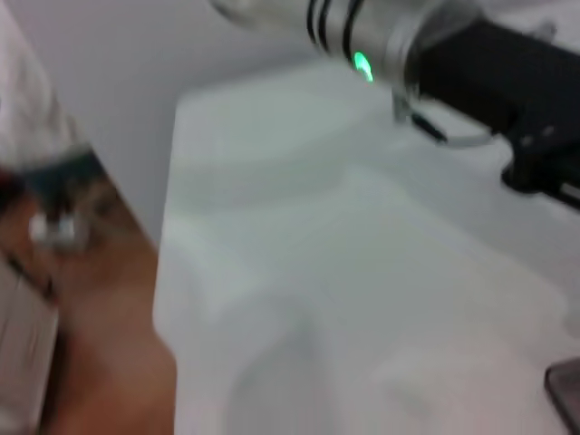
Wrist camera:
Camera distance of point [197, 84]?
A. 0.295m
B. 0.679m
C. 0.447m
B
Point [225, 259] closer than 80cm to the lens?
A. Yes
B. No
A
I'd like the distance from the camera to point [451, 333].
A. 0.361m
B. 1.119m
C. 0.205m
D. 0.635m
A
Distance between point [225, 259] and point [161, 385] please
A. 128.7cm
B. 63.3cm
B
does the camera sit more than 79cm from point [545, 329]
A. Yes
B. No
B
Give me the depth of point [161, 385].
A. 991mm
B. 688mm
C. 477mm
A
